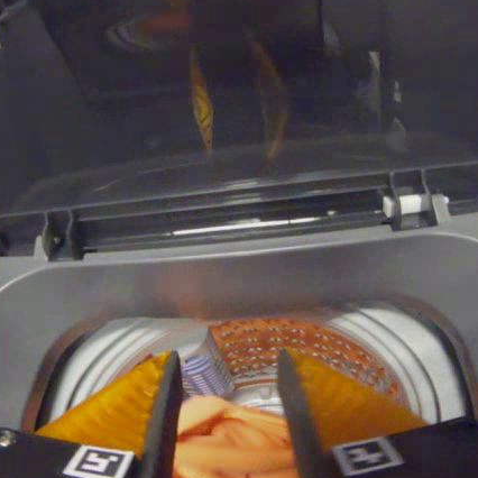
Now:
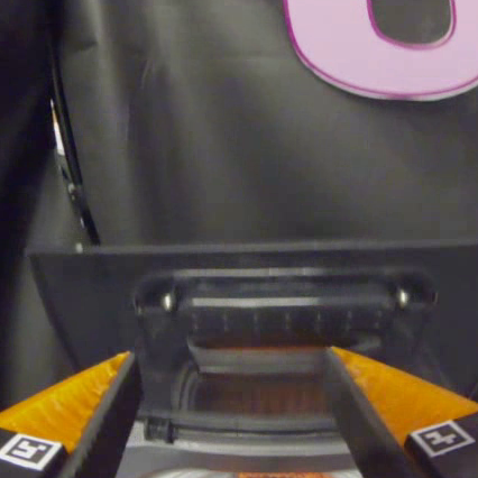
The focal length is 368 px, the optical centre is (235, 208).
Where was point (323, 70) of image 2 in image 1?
out of view
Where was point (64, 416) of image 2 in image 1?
on the gripper
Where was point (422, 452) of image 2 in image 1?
on the gripper
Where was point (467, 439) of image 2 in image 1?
on the gripper
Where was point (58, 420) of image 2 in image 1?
on the gripper
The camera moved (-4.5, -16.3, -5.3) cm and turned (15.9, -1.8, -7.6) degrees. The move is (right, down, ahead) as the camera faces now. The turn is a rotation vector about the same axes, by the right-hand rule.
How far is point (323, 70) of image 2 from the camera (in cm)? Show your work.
In image 1: out of view, so can't triangulate
Depth by eye ≈ 40.2 cm
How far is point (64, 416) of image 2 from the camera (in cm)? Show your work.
In image 1: it moves with the camera, so can't triangulate
Depth by eye ≈ 8.4 cm
